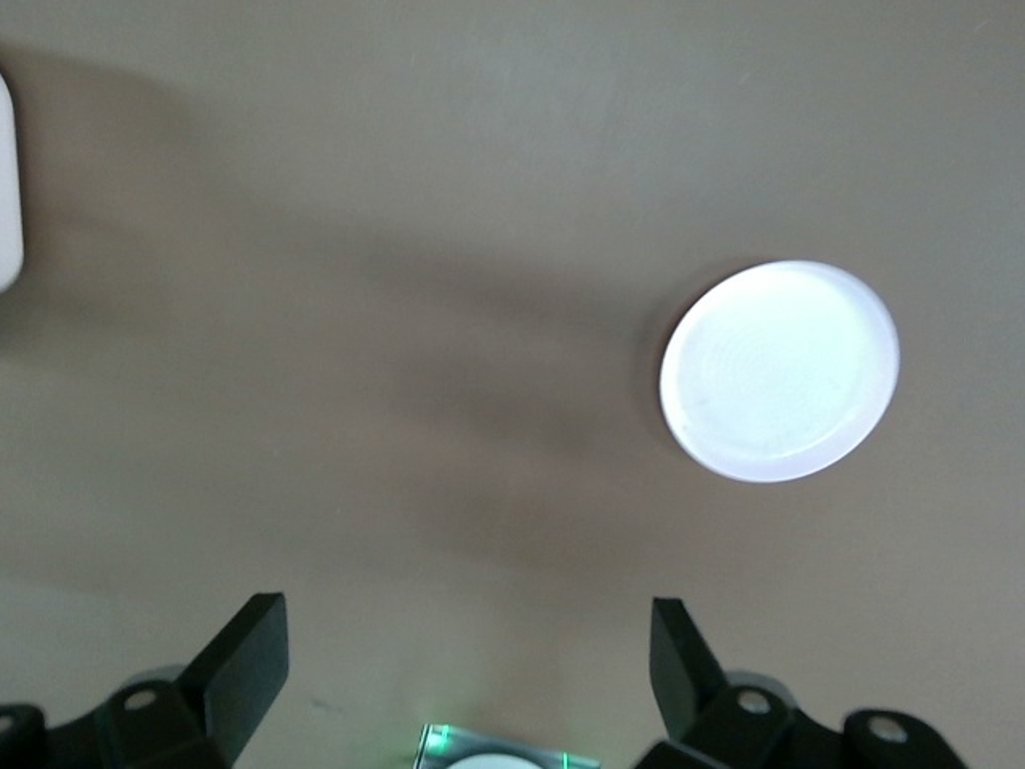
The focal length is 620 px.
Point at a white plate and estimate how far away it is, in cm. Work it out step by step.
Pixel: (780, 364)
Opposite edges: (669, 426), (890, 316)
Apparent span = sqrt((890 - 669)^2 + (426 - 316)^2) = 247 px
Physical span: about 19.5 cm
Depth = focal length * physical span / apparent span = 620 * 19.5 / 247 = 48.9 cm
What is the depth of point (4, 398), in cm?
56.6
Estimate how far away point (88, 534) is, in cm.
61.0
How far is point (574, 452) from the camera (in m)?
0.55
